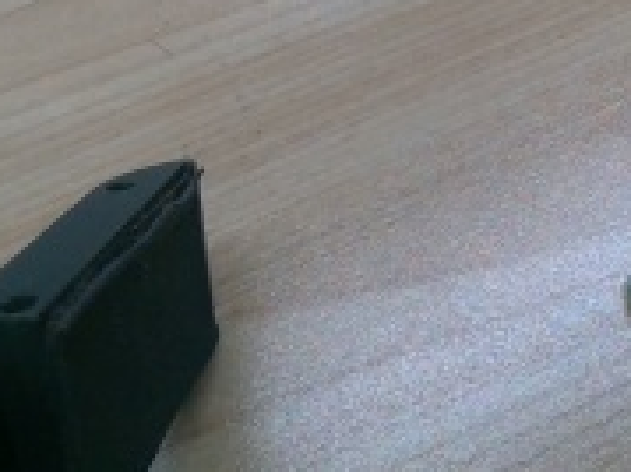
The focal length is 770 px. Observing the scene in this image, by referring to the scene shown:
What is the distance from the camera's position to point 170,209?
0.274ft

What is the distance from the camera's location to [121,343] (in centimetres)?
7.4

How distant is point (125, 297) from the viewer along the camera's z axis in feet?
0.25

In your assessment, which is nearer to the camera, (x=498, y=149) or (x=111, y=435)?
(x=111, y=435)

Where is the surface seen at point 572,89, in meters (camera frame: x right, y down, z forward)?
(0.040, -0.023, 0.114)

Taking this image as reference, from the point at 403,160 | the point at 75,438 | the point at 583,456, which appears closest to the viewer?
the point at 75,438

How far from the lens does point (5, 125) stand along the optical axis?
0.409 feet

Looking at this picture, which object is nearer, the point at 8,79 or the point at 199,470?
the point at 199,470

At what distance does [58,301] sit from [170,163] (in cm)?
2.7

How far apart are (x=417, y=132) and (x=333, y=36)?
0.02 metres

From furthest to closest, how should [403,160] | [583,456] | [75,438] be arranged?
[403,160] > [583,456] > [75,438]

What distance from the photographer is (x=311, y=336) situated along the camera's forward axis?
0.340 ft

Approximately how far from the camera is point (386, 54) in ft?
0.40

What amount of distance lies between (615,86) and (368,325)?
0.177ft

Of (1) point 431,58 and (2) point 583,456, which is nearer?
(2) point 583,456

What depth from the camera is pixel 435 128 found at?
115 mm

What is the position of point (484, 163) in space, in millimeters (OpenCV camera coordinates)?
(25, -11, 111)

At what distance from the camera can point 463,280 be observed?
4.09 inches

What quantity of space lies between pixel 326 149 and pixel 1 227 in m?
0.05

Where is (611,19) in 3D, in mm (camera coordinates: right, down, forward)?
(48, -36, 119)

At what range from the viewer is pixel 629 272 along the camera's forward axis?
3.97 inches

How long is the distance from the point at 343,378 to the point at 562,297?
3.1 centimetres

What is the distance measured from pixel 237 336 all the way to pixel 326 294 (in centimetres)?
1.3
